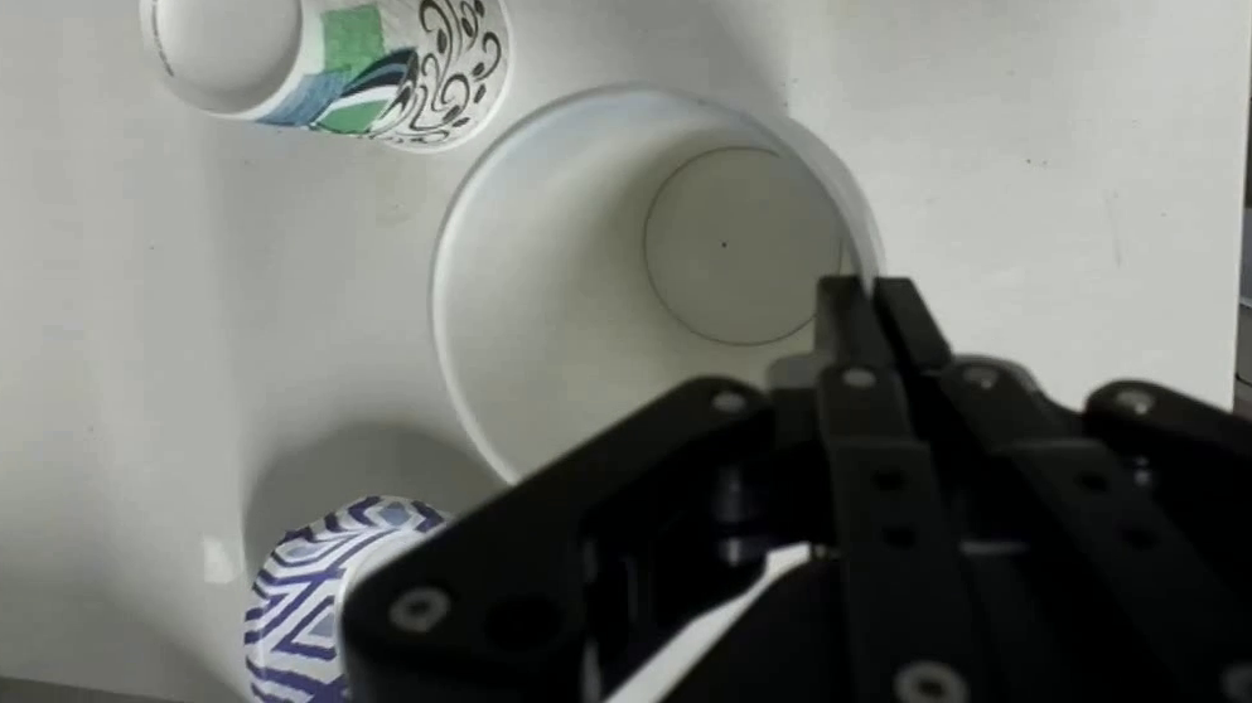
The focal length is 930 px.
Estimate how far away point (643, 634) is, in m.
0.105
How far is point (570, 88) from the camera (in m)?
0.376
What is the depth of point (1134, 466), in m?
0.113
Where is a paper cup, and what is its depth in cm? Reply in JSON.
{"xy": [320, 30], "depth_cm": 27.9}
